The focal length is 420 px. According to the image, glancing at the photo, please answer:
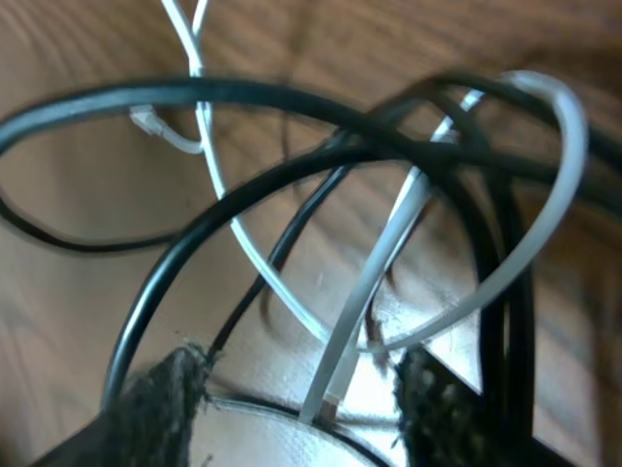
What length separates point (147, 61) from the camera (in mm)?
210

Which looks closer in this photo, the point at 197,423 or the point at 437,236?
the point at 437,236

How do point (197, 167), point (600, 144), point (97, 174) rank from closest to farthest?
point (600, 144) → point (197, 167) → point (97, 174)

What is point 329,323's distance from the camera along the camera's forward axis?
0.16 m

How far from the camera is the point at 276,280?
6.63 inches

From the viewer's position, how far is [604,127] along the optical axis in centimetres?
10.8

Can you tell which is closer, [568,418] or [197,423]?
[568,418]

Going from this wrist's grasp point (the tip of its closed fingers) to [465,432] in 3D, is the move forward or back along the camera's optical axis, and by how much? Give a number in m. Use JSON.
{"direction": "back", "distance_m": 0.031}

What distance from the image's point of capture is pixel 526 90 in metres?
0.11

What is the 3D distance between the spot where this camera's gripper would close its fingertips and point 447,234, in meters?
0.07

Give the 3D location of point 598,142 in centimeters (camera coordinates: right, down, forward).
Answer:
(7.1, -2.3, 10.7)

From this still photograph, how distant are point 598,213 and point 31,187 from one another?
0.34 metres

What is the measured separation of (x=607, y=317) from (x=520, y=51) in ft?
0.24

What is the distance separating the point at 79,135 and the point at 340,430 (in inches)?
8.87

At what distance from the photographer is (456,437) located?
0.06 m

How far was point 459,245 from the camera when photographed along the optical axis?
0.13m

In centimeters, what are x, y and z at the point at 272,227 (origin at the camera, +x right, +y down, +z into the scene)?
(-1.6, -0.2, 17.0)

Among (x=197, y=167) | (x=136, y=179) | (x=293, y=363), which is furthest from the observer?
(x=136, y=179)

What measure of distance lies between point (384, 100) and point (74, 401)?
0.29 metres

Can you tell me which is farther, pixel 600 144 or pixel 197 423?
pixel 197 423

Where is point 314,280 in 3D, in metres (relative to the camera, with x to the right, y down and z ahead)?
(0.001, 0.018, 0.161)

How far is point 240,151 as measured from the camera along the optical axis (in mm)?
178

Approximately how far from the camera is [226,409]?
0.639 ft

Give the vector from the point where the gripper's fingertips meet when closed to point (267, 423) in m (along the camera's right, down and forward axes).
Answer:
(-0.014, 0.048, 0.086)

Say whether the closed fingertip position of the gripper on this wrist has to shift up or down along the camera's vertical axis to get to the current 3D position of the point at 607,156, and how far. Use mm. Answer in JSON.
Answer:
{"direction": "up", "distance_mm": 53}

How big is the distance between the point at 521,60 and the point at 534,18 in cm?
1.1

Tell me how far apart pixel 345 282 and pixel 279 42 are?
0.314 ft
